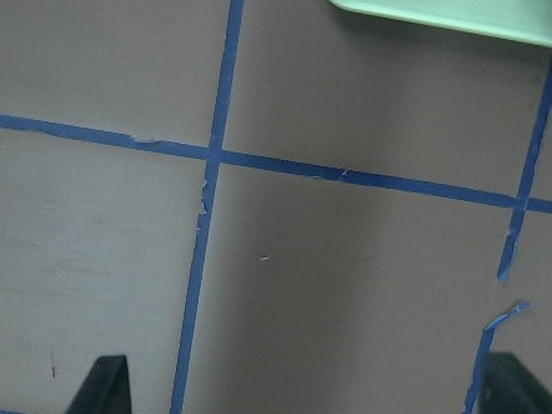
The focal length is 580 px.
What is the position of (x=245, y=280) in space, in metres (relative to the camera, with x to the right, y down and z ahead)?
(-0.024, 0.057, 0.449)

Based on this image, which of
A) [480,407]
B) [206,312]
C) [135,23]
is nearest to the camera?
[480,407]

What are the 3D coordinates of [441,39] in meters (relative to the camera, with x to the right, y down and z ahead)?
(0.119, -0.120, 0.428)

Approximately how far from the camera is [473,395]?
1.554ft

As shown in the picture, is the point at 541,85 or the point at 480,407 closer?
the point at 480,407

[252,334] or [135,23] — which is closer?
[135,23]

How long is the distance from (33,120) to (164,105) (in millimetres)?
96

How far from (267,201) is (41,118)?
6.93 inches

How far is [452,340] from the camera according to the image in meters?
0.465

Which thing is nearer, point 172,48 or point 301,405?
point 172,48

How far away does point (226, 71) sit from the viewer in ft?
1.395

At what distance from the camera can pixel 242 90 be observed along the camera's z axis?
1.403 feet

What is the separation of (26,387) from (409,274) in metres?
0.314

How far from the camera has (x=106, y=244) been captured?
0.438 meters

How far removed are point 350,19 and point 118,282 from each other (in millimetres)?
259

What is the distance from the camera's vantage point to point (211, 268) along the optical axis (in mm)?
446

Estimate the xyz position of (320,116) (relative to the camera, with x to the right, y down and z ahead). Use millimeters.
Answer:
(32, -66, 433)

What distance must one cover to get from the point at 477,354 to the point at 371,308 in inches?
3.76

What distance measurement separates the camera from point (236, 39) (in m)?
0.422

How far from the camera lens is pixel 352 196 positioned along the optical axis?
0.444 metres

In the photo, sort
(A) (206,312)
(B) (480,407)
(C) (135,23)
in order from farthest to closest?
(A) (206,312) → (C) (135,23) → (B) (480,407)

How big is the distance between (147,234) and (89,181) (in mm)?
58

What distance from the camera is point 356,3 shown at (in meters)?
0.419
